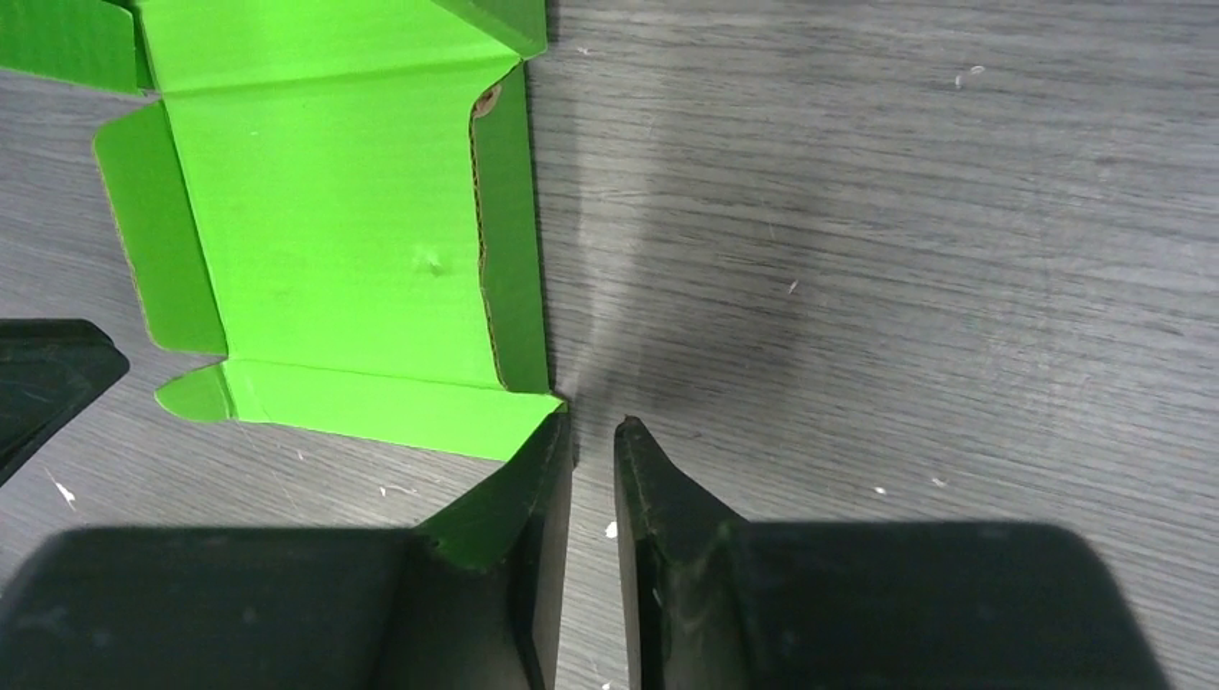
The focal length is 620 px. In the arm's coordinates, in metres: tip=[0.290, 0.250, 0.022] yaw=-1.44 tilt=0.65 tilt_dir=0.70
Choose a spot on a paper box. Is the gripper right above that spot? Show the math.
Paper box: at (319, 173)
Spot straight below the gripper: (605, 411)
Gap right in the picture ~ -0.076 m
Gap up in the picture ~ 0.057 m
Picture right, in the arm's axes = (cos(yaw), sin(yaw)) = (cos(-1.44), sin(-1.44)) = (0.130, -0.991)
Picture up, in the arm's axes = (-sin(yaw), cos(yaw)) = (0.991, 0.130)
Move = gap right * picture right + gap up * picture up = -0.076 * (0.130, -0.991) + 0.057 * (0.991, 0.130) = (0.047, 0.083) m
Goal = tip + move = (0.290, 0.250) + (0.047, 0.083) = (0.337, 0.333) m
Length of the move = sqrt(0.047**2 + 0.083**2) = 0.095 m
Lined up (within 0.02 m)? 0.095 >= 0.02, so no
